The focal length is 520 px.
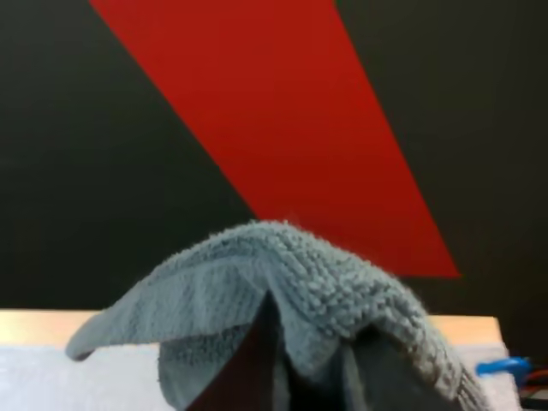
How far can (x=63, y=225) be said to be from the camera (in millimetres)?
903

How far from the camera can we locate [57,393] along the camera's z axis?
1.896 feet

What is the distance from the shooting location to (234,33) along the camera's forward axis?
24.27 inches

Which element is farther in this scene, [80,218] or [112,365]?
[80,218]

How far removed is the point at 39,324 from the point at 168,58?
364 millimetres

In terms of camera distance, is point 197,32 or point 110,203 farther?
point 110,203

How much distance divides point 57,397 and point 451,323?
1.466 ft

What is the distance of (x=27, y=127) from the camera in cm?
77.0

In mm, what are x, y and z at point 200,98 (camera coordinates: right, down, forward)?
(-106, -155, 699)

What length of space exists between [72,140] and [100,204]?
131mm

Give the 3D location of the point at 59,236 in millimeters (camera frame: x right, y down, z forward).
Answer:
(-384, 40, 915)

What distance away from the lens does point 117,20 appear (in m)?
0.618

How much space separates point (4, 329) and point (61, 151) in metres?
0.285

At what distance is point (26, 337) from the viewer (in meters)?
0.631

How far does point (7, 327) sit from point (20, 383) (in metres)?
0.085

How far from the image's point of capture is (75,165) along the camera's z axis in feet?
2.690

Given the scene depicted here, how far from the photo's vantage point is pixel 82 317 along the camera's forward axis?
644 mm

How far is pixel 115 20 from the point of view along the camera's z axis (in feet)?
2.028

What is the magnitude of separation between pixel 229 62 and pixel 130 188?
309 millimetres

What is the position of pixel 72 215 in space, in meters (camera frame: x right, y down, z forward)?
(-0.353, 0.003, 0.892)

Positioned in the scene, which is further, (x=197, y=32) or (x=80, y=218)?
(x=80, y=218)
